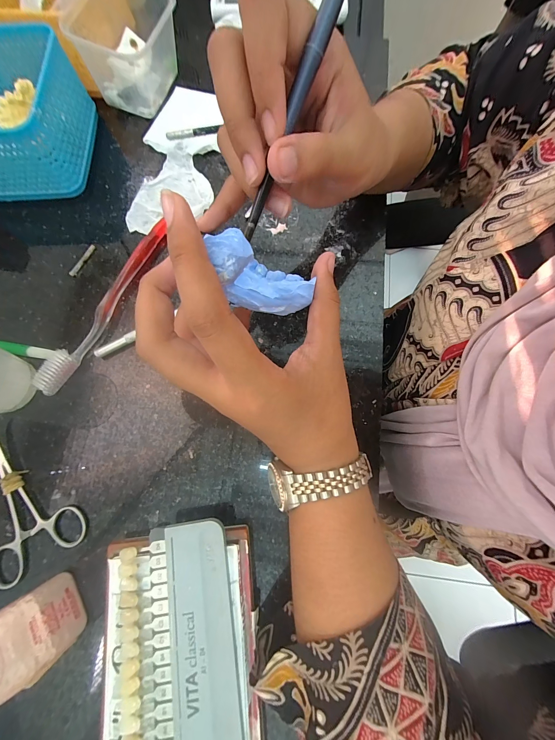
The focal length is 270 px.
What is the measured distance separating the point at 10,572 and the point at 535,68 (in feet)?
1.62

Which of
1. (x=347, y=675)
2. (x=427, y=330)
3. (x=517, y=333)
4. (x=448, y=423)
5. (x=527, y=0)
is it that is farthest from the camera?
(x=527, y=0)

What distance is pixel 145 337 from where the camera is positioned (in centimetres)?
11.4

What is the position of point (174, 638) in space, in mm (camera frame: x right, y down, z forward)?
(-62, 163, 163)

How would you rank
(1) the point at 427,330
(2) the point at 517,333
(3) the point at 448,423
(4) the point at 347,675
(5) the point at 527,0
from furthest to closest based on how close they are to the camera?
(5) the point at 527,0 > (1) the point at 427,330 > (3) the point at 448,423 > (2) the point at 517,333 > (4) the point at 347,675

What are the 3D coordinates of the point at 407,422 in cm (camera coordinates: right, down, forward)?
(10.8, 4.3, 22.2)

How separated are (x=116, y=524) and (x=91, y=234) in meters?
0.26

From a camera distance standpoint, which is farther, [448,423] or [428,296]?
[428,296]

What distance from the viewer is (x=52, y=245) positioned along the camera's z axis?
26.2 centimetres

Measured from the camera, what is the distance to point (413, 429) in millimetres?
211

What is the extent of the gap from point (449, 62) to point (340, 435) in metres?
0.33

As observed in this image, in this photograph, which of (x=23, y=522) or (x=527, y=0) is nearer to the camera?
(x=23, y=522)

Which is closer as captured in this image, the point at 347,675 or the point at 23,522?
the point at 347,675

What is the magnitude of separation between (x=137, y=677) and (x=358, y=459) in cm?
18.1

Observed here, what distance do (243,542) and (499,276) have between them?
248mm

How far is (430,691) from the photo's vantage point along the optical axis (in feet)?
0.42

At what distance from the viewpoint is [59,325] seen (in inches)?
9.51

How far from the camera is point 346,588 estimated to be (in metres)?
0.13

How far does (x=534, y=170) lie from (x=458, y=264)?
58mm

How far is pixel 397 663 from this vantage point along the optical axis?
0.417ft

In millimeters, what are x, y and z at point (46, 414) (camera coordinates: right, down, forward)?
(-192, 37, 223)

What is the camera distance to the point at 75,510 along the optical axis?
20.4 cm

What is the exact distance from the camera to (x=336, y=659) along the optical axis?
0.13 meters
